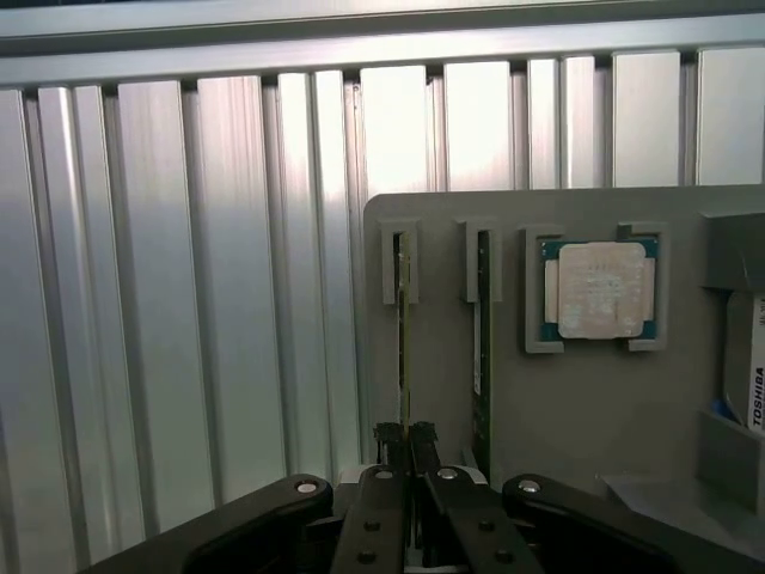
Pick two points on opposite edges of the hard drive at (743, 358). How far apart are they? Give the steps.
True span: about 5.9 cm
Edges: (743, 292), (743, 425)
Apparent span = 425 - 292 = 133 px
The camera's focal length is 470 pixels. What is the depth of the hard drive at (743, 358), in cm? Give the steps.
Depth = focal length * true span / apparent span = 470 * 5.9 / 133 = 20.8 cm
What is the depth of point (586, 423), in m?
0.228
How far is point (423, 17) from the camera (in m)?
0.223
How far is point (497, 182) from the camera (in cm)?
22.9
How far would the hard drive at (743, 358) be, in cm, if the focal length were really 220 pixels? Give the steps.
Depth = focal length * true span / apparent span = 220 * 5.9 / 133 = 9.8 cm
